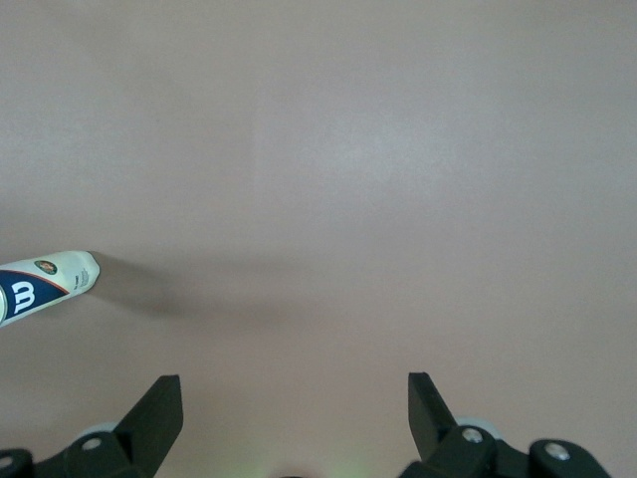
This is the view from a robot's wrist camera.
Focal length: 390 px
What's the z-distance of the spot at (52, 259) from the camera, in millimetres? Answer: 559
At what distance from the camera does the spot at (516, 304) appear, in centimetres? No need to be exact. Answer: 67
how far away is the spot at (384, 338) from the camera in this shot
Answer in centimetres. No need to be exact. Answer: 67
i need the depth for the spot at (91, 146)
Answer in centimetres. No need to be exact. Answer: 63
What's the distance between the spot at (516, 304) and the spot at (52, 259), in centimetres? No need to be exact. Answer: 75
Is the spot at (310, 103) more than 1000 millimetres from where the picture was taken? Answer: No.
